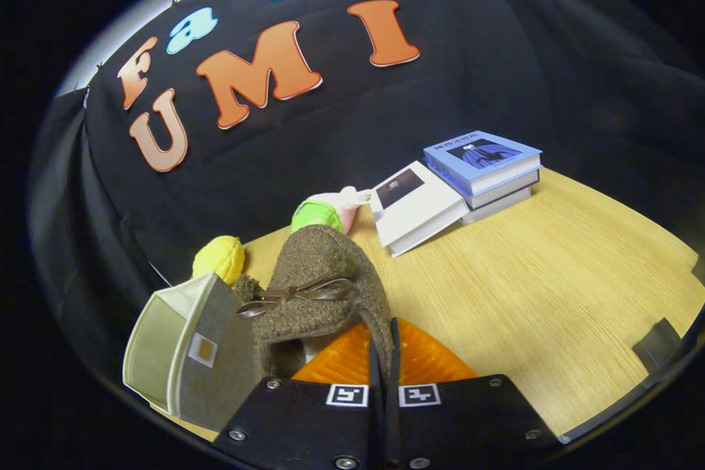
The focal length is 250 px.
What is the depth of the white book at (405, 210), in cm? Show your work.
Real size: about 16.2 cm
Edge pixels: (377, 229), (446, 184)
Apparent size = sqrt((446 - 377)^2 + (229 - 184)^2) = 82 px
Distance = focal length * real size / apparent size = 250 * 16.2 / 82 = 49.4 cm
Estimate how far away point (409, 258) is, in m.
0.41
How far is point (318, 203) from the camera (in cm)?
46.6
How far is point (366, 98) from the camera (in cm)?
65.0
